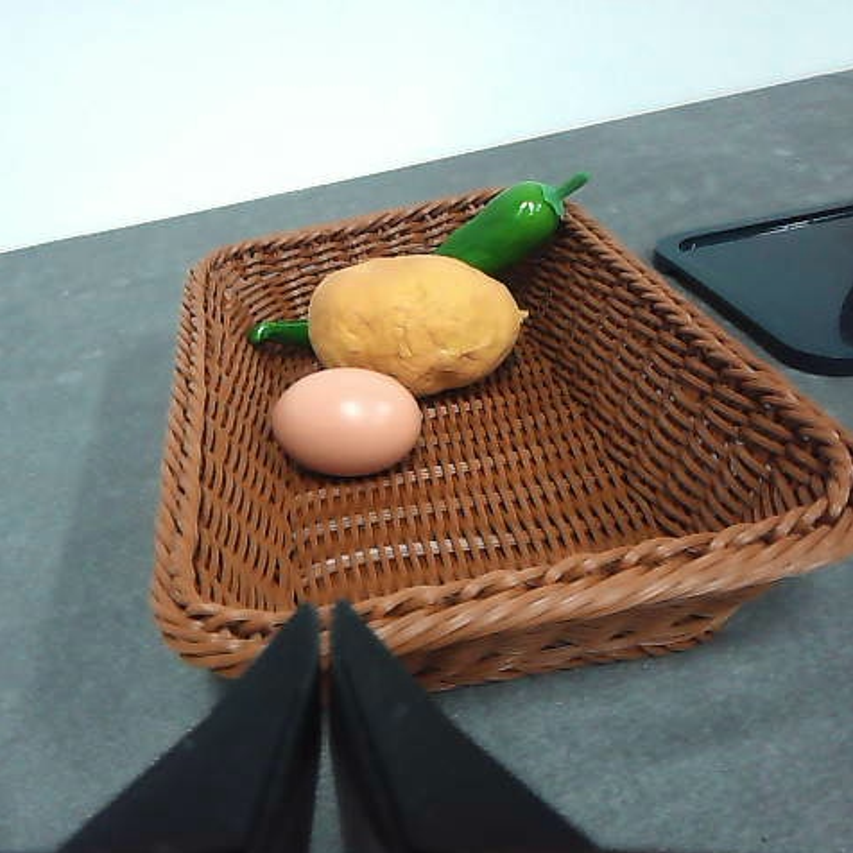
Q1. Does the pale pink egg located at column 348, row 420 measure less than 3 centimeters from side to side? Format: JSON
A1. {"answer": false}

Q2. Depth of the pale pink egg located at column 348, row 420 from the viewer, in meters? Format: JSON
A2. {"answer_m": 0.311}

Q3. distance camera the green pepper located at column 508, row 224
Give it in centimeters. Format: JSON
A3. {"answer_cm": 38.6}

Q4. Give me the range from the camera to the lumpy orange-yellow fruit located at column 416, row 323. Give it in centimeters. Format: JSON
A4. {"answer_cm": 33.9}

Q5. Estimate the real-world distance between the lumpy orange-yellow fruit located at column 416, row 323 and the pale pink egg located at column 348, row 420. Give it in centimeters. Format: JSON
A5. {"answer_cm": 5.7}

